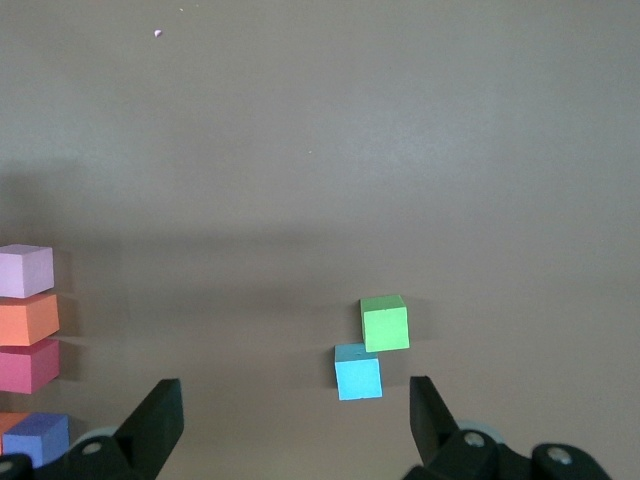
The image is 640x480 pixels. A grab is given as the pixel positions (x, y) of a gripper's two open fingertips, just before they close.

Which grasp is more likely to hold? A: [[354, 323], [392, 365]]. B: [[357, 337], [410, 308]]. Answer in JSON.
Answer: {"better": "B", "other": "slips"}

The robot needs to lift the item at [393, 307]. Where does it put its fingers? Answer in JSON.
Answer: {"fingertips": [[356, 324], [411, 318]]}

